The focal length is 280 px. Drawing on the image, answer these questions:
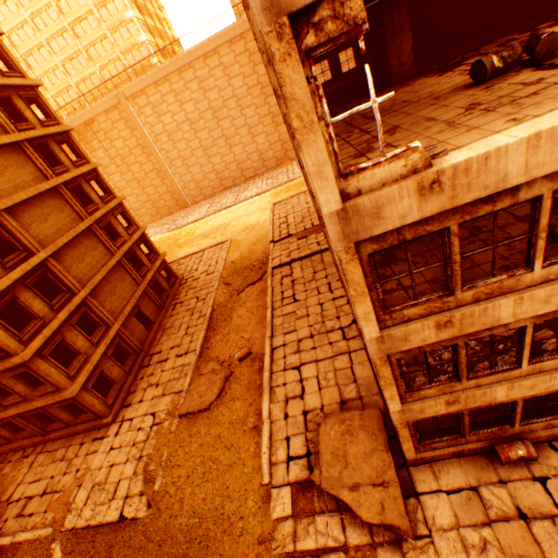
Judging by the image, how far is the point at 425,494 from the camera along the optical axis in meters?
8.53

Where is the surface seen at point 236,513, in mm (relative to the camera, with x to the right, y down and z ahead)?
(-1548, 8600, 10211)

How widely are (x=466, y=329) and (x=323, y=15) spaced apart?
5.89m

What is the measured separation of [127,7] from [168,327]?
51.0 meters

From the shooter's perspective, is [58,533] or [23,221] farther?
[23,221]

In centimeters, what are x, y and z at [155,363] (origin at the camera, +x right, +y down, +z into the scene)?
(-875, 597, 1980)

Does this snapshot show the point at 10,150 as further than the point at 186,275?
No

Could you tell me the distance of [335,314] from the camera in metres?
16.0

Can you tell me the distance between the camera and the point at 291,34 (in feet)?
10.3

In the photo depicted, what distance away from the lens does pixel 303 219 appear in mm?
28203

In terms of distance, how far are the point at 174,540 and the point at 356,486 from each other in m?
7.63

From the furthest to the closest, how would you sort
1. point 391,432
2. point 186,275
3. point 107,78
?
point 107,78, point 186,275, point 391,432

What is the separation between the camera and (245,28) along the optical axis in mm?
36656

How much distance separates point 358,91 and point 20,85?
21911 mm

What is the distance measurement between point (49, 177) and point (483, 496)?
1058 inches

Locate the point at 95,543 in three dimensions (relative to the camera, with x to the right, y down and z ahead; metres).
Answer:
(-7.90, 11.40, 12.02)

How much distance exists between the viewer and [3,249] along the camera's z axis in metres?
16.1

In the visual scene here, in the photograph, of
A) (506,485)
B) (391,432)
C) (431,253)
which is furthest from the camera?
(391,432)

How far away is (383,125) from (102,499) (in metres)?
19.1

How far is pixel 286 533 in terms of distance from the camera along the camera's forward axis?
918 cm

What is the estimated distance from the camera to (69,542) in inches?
488

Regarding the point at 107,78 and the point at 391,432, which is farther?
the point at 107,78

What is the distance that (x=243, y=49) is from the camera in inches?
1497
